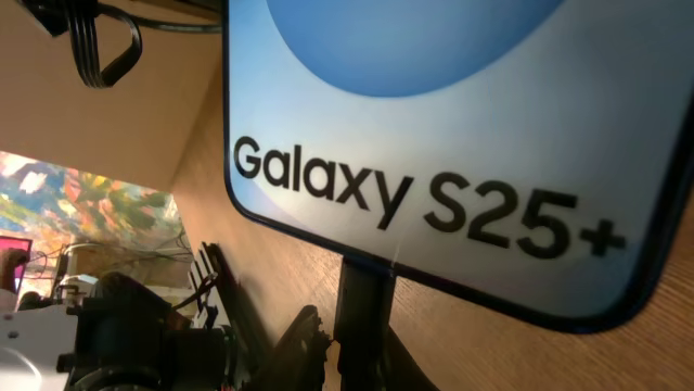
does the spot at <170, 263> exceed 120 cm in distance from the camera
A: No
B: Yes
B
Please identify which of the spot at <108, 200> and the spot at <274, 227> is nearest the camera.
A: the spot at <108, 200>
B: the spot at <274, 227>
B
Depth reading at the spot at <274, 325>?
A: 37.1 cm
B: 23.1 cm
A
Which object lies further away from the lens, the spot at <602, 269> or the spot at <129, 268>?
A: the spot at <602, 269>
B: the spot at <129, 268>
B
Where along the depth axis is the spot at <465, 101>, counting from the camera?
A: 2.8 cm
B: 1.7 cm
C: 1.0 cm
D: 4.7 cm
D
